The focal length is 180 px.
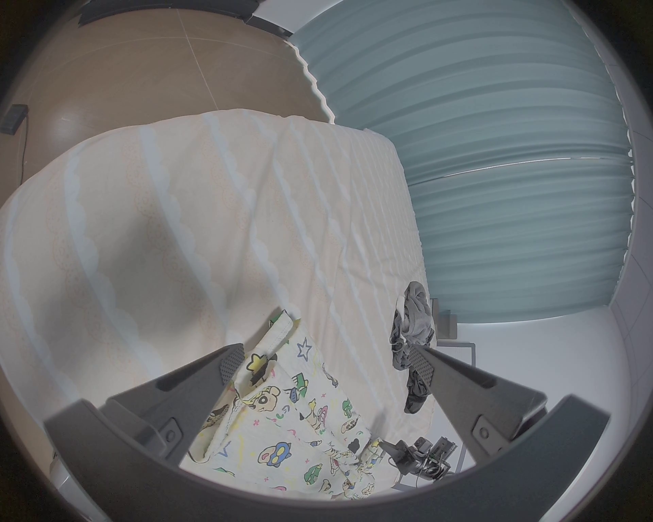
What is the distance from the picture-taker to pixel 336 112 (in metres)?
1.219

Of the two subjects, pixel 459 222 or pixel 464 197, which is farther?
pixel 459 222

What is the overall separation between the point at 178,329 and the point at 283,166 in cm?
23.3

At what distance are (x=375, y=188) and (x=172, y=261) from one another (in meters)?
0.554

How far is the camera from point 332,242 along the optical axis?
302 millimetres

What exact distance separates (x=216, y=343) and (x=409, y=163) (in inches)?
59.98

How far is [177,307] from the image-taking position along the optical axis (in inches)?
4.50

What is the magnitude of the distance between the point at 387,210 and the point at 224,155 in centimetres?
55.4

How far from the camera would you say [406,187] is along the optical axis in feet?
3.385

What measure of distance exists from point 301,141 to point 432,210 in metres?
1.375

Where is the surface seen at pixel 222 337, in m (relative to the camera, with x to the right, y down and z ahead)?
(-0.096, 0.072, 0.142)

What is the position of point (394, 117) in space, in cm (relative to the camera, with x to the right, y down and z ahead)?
(50.6, -107.6, 103.9)

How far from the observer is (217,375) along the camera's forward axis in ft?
0.209

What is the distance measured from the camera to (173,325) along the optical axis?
109mm

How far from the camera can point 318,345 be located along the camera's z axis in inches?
9.54

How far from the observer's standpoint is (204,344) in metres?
0.127

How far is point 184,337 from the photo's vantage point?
11.4cm

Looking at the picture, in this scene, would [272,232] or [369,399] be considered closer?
[272,232]

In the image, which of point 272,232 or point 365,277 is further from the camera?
point 365,277

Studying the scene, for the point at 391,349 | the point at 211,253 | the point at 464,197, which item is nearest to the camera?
the point at 211,253

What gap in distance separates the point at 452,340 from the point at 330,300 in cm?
208.7

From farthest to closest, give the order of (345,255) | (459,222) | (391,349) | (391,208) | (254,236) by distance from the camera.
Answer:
(459,222), (391,208), (391,349), (345,255), (254,236)

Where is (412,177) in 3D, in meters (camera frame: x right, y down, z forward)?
(0.679, -0.657, 1.222)
